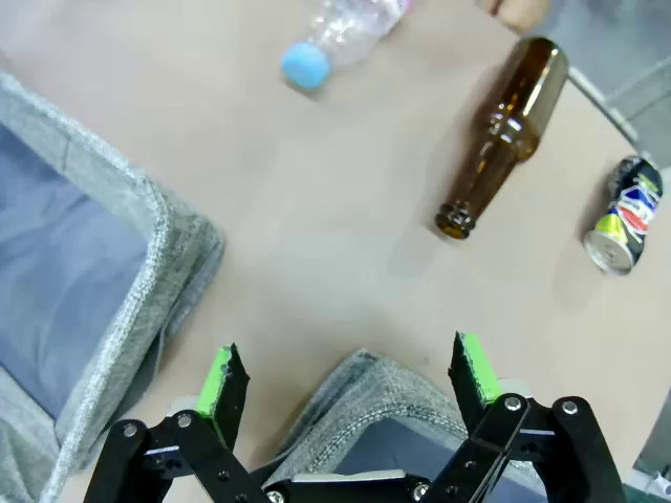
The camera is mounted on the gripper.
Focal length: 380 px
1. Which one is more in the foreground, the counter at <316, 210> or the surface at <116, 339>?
the surface at <116, 339>
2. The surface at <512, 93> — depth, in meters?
0.242 meters
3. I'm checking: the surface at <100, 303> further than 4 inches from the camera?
yes
